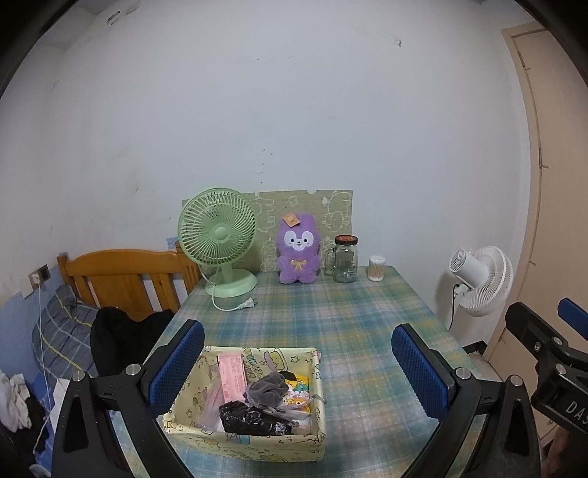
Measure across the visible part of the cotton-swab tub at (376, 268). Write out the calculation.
Actual span ~ 8.5 cm
Opposite edges: (374, 281), (377, 255)
Apparent span = sqrt((377 - 374)**2 + (281 - 255)**2) = 26 px
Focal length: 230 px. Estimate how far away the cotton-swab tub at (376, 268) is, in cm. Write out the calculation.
Depth = focal length * actual span / apparent span = 230 * 8.5 / 26 = 75.2 cm
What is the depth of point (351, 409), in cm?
30.1
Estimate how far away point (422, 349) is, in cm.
7.7
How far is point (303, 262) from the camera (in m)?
0.696
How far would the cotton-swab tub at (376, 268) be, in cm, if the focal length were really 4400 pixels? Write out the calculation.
Depth = focal length * actual span / apparent span = 4400 * 8.5 / 26 = 1438.5 cm
